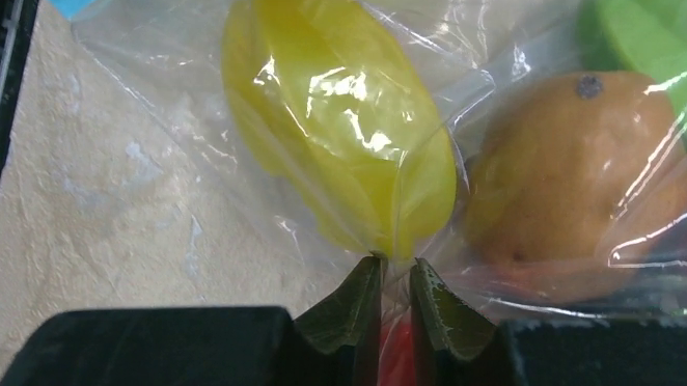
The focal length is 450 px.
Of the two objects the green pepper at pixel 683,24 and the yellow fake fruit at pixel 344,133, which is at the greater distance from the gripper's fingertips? green pepper
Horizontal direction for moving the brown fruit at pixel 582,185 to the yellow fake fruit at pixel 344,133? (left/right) left
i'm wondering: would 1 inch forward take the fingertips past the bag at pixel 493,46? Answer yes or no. No.
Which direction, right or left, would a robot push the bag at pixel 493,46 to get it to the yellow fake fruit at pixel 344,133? left
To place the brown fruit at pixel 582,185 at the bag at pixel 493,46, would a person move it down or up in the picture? up
